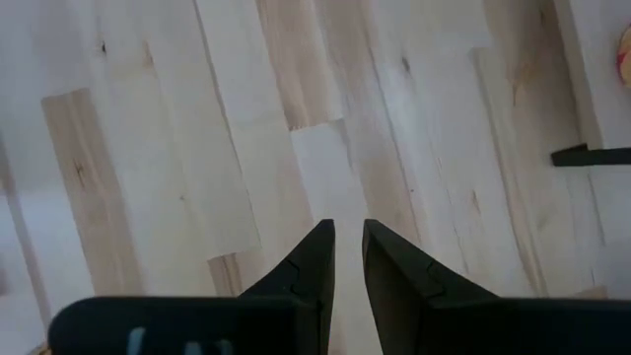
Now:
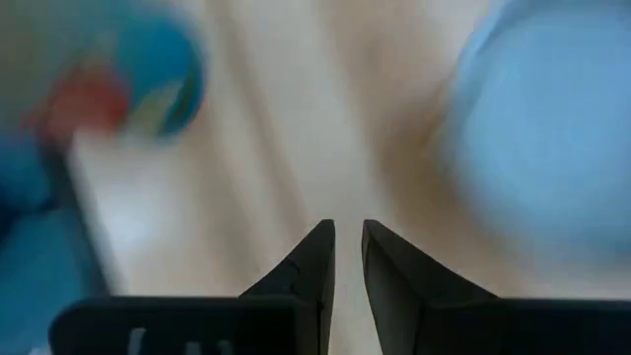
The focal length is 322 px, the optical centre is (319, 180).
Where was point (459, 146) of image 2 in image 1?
[122, 213]
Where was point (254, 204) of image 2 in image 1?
[8, 235]
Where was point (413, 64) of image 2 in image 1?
[103, 170]
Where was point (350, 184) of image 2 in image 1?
[66, 228]
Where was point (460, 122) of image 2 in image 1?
[123, 202]
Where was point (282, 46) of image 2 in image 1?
[33, 150]
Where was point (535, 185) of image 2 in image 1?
[154, 235]
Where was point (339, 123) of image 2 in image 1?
[62, 195]
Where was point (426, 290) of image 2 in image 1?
on the gripper
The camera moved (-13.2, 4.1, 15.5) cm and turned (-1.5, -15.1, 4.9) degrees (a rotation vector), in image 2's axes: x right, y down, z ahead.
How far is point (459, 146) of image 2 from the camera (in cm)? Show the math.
Match in image 1: (122, 213)
Lens distortion: small
Corrected for the turn = (122, 213) rotated by (1.5, 15.1, -4.9) degrees = (227, 213)
Disparity in x = 227 − 459 = -232 px
Pixels from centre = 227 − 319 = -92 px
Depth = (focal length × move right − pixels from centre × move ahead) ÷ disparity = (322 × (-13.2) − (-92) × 15.5) ÷ (-232) = (-4250.4 − (-1426)) ÷ (-232) = -2824.4 ÷ (-232) = 12.2 cm
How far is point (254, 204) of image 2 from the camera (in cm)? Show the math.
Match in image 1: (8, 235)
Lens distortion: small
Corrected for the turn = (8, 235) rotated by (1.5, 15.1, -4.9) degrees = (146, 236)
Disparity in x = 146 − 254 = -108 px
Pixels from centre = 146 − 319 = -173 px
Depth = (focal length × move right − pixels from centre × move ahead) ÷ disparity = (322 × (-13.2) − (-173) × 15.5) ÷ (-108) = (-4250.4 − (-2681.5)) ÷ (-108) = -1568.9 ÷ (-108) = 14.5 cm
